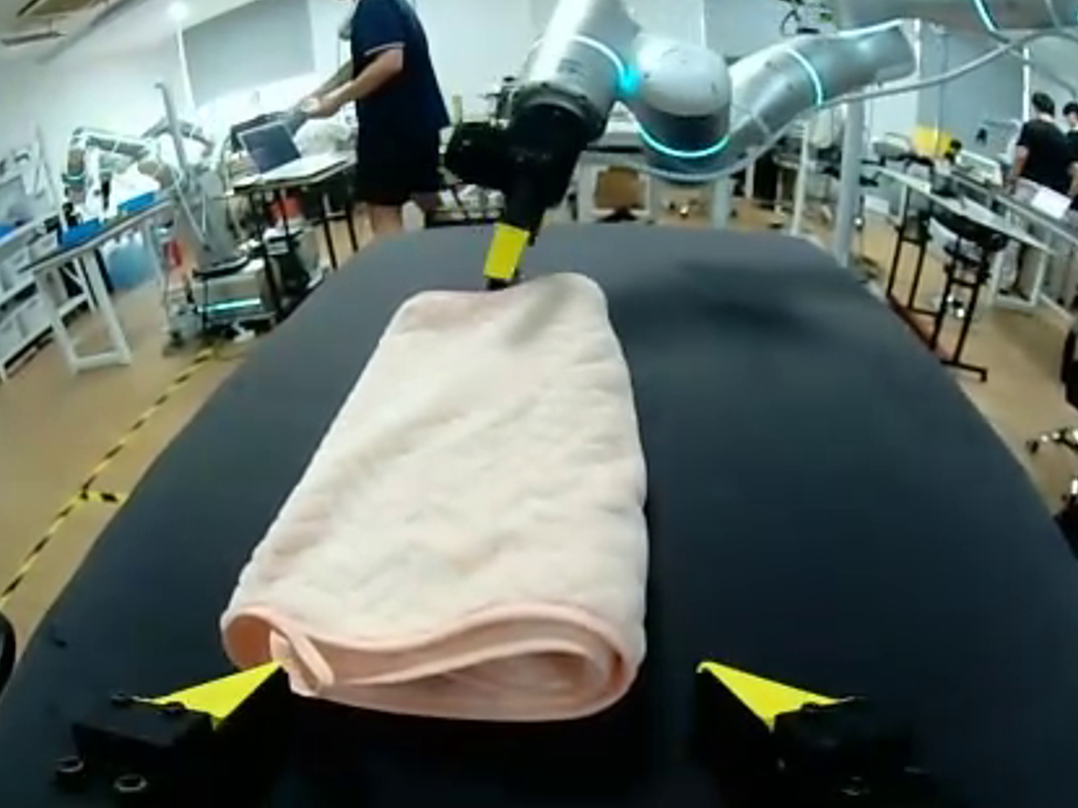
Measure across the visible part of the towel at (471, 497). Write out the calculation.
Physical size: about 16.9 cm
Edge pixels: (289, 497), (645, 497)
Size in pixels = 645 - 289 = 356 px
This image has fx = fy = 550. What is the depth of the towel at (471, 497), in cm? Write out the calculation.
Depth = focal length * physical size / size in pixels = 550 * 16.9 / 356 = 26.1 cm
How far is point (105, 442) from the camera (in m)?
1.723
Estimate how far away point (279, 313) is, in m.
2.192
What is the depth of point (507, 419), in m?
0.302
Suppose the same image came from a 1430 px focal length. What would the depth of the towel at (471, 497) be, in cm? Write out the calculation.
Depth = focal length * physical size / size in pixels = 1430 * 16.9 / 356 = 67.9 cm
